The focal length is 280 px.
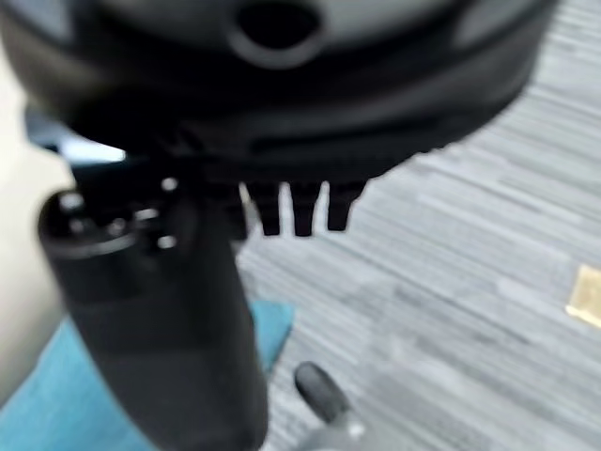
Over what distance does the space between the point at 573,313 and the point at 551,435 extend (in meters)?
0.258

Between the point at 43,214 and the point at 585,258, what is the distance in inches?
37.66

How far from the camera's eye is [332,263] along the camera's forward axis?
2.303ft

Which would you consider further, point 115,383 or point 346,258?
point 346,258

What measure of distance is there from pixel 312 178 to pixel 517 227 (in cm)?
84.3

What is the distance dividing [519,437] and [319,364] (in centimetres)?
39.8

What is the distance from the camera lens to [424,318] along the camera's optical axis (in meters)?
0.639

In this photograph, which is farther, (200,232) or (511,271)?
(511,271)

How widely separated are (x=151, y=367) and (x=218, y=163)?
0.178 ft

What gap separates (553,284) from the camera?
2.128 feet

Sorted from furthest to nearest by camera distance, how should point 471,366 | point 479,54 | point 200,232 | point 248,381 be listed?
point 471,366 > point 248,381 > point 200,232 > point 479,54

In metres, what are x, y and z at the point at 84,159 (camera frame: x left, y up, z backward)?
(0.044, 0.015, -0.058)

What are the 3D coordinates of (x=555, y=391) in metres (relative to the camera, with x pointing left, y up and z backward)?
(-0.512, -0.312, -0.560)

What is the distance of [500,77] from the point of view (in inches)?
1.95

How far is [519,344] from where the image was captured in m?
0.599

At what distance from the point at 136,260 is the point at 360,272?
0.669 meters

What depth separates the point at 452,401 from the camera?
22.39 inches

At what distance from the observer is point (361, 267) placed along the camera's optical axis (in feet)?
2.297

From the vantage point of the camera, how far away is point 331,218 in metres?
0.143

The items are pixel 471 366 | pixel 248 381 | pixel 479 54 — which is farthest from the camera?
pixel 471 366

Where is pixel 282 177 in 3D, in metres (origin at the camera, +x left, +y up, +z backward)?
(0.004, 0.014, -0.070)

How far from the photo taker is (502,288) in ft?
2.136
